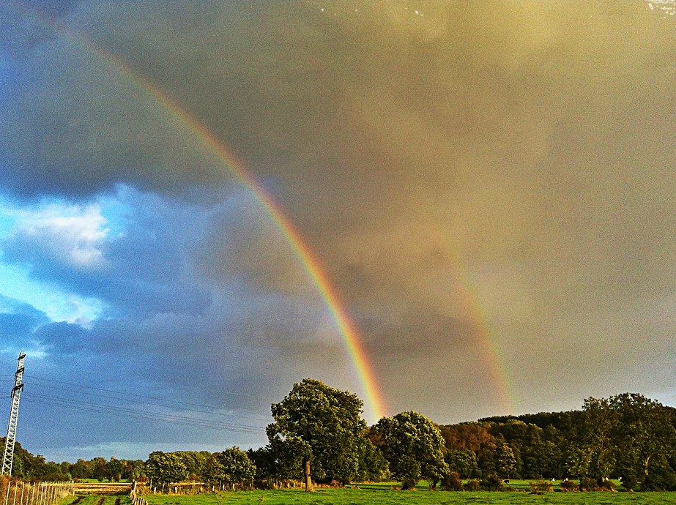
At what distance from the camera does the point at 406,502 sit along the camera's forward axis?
47335 mm

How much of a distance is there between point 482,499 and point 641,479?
1597 inches

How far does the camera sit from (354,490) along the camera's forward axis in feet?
244

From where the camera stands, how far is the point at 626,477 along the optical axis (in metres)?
79.5

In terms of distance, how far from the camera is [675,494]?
206 feet

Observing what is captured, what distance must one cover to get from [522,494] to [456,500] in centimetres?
1467

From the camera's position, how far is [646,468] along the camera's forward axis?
7950 centimetres

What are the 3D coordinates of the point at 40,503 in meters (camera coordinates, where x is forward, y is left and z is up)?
(47.04, 26.05, -22.05)

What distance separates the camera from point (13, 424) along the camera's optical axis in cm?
7796

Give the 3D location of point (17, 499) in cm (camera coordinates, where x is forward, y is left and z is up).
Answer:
(3622, 2164, -1668)

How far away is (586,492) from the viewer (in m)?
66.7

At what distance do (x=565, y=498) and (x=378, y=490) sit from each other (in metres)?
28.8

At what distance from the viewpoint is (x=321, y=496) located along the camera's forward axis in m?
60.3

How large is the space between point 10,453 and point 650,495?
271 ft

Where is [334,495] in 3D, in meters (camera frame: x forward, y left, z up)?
(60.92, 0.42, -27.55)

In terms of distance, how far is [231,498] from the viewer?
201ft

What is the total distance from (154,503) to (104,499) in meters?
26.0
